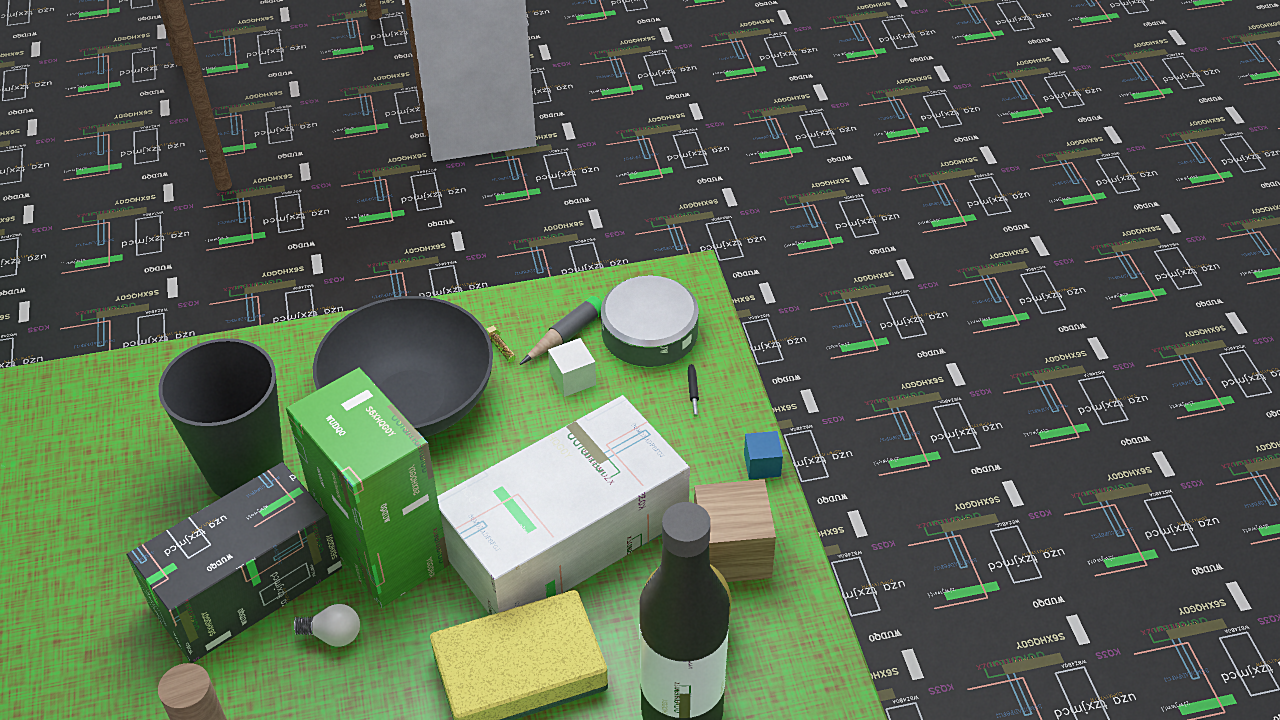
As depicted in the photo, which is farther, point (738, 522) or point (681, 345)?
point (681, 345)

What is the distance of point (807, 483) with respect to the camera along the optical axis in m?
2.331

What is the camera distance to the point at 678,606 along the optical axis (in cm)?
101.2

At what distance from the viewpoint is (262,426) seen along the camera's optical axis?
121.6 centimetres

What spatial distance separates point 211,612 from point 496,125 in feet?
5.684

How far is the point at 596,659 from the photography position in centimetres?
114.3

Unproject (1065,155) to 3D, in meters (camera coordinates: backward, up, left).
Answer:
(-2.811, 0.364, -0.758)

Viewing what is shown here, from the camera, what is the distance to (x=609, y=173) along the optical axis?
9.152 ft

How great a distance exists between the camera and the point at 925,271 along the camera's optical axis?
2621 mm

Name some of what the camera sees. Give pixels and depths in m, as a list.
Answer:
- cup (223, 395): 1.276 m
- can (649, 321): 1.357 m

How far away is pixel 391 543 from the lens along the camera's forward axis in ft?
3.818

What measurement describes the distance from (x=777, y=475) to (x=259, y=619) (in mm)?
423

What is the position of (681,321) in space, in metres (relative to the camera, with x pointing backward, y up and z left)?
(-1.357, 0.033, -0.036)

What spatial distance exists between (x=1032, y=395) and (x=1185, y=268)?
40.6 centimetres

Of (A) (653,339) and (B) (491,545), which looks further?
(A) (653,339)

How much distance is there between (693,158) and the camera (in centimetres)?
281.4

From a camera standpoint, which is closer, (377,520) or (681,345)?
(377,520)

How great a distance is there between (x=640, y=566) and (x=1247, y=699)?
1.209 meters
